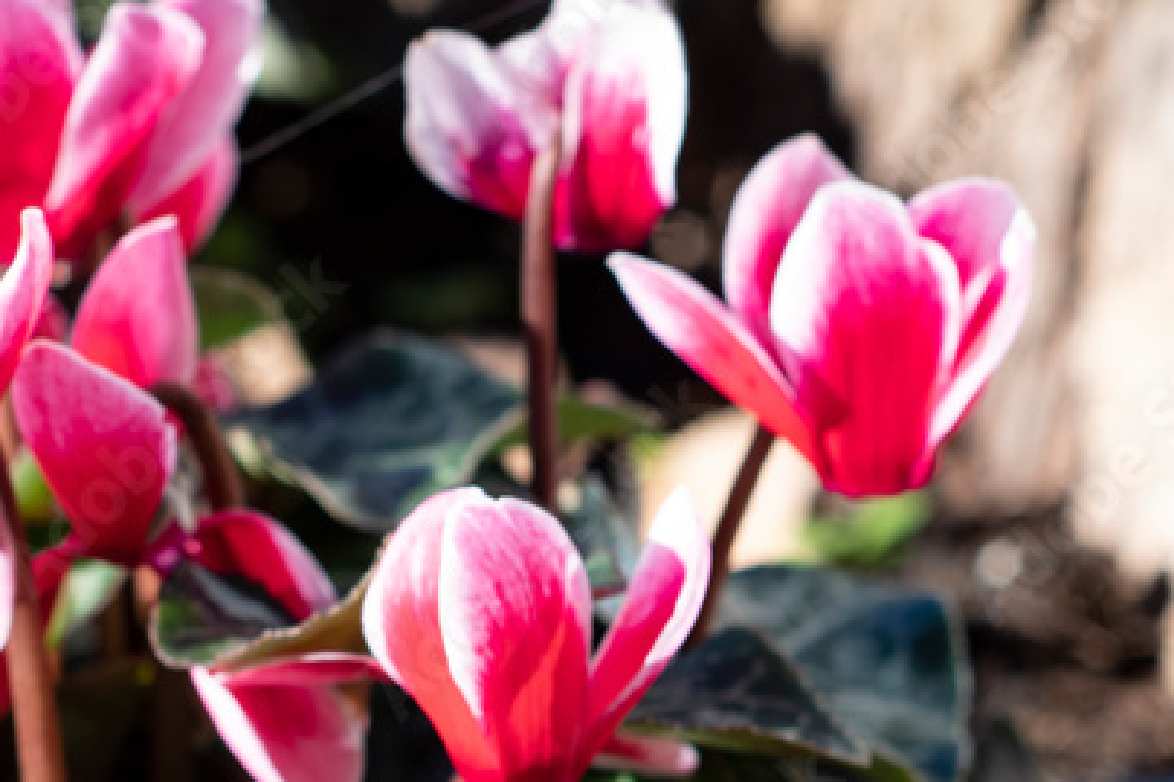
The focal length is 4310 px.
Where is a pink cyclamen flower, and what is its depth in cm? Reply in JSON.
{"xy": [850, 311], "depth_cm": 41.2}
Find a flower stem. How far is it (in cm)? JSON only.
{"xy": [36, 731], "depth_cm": 44.0}
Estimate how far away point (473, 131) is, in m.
0.444
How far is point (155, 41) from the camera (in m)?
0.427
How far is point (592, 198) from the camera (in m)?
0.443
